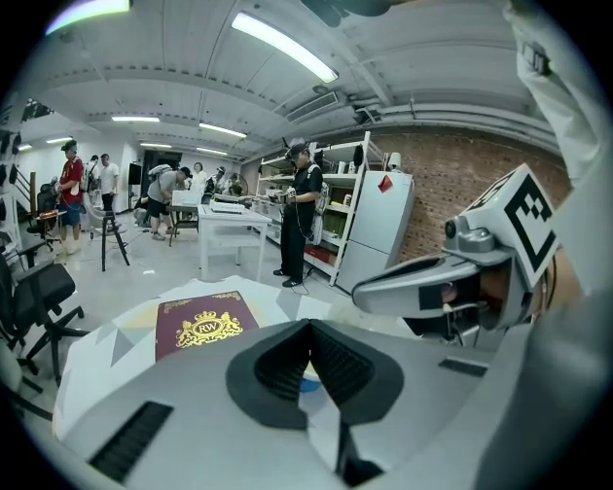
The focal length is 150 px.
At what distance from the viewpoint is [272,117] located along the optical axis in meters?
2.685

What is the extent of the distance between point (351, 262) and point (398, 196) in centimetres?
90.3

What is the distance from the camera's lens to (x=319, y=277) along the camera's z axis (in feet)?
6.903

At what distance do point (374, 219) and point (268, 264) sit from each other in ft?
5.230

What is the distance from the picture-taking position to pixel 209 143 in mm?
4178

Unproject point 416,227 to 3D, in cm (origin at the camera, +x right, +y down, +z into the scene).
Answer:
(143.0, -22.6, 163.7)

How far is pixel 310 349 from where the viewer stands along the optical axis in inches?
3.75

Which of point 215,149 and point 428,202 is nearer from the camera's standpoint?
point 428,202

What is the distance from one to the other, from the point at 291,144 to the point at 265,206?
1456mm

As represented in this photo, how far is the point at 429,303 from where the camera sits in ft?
0.284

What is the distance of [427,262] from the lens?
12.6 centimetres

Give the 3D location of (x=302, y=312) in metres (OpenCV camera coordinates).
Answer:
(-0.010, 0.161, 0.329)

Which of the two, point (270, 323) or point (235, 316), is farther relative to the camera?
point (270, 323)

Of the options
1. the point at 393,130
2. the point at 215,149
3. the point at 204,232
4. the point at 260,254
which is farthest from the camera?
the point at 215,149

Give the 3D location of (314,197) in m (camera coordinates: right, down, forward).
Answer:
(0.086, -0.494, 1.489)

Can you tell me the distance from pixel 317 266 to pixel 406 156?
2.081m

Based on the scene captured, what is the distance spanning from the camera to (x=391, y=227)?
137.9cm

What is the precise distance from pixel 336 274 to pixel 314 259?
1.720ft

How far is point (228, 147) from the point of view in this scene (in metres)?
4.637

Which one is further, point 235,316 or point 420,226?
point 420,226

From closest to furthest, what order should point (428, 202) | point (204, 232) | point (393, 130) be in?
point (204, 232), point (428, 202), point (393, 130)

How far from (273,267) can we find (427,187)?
238.5 centimetres

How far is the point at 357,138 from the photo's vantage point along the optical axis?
7.113 ft
